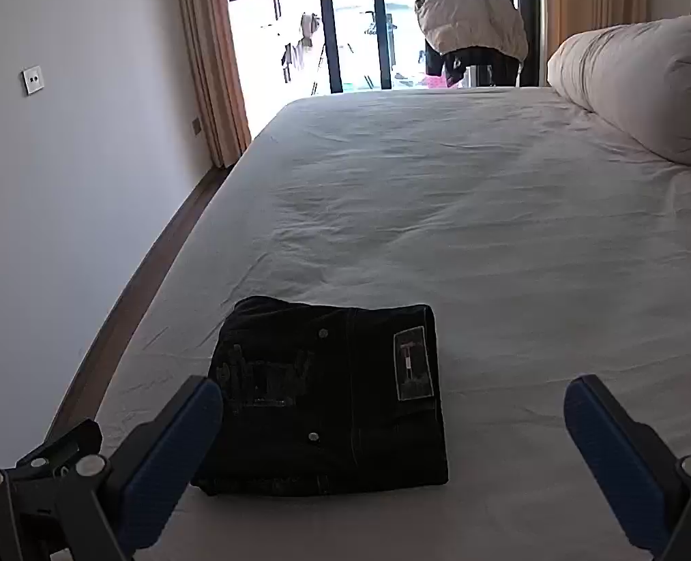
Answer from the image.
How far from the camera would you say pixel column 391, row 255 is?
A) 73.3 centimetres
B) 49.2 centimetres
A) 73.3 centimetres
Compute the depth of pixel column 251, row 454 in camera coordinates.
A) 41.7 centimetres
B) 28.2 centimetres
A) 41.7 centimetres
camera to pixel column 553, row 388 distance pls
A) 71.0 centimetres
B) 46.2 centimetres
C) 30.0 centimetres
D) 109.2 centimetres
B) 46.2 centimetres
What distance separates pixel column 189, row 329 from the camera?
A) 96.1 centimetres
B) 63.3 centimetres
B) 63.3 centimetres
